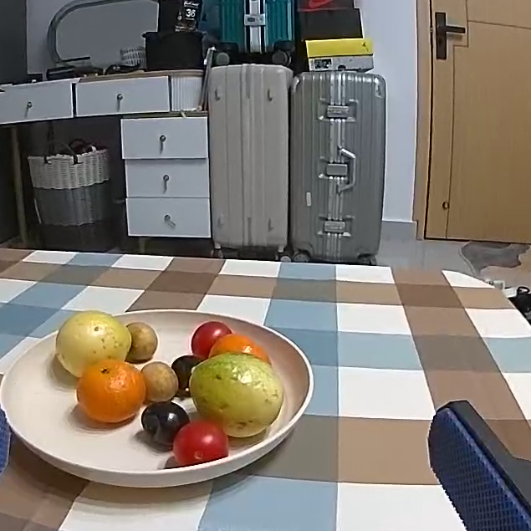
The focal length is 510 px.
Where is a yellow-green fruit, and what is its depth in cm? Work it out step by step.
Position in the image: (90, 339)
Endpoints: (56, 352), (126, 327)
Apparent size = √((126 - 56)² + (352 - 327)²) = 74 px
Physical size ≈ 4.6 cm
Distance from the camera = focal length × physical size / apparent size = 510 × 4.6 / 74 = 31.7 cm
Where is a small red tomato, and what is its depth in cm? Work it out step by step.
Position in the image: (201, 441)
Endpoints: (172, 447), (226, 436)
Apparent size = √((226 - 172)² + (447 - 436)²) = 55 px
Physical size ≈ 2.5 cm
Distance from the camera = focal length × physical size / apparent size = 510 × 2.5 / 55 = 23.2 cm
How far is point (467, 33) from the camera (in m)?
1.767
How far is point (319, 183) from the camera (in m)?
1.685
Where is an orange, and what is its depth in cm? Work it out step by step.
Position in the image: (109, 391)
Endpoints: (76, 391), (145, 391)
Apparent size = 145 - 76 = 69 px
Physical size ≈ 3.7 cm
Distance from the camera = focal length × physical size / apparent size = 510 × 3.7 / 69 = 27.3 cm
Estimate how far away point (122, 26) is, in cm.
196.4
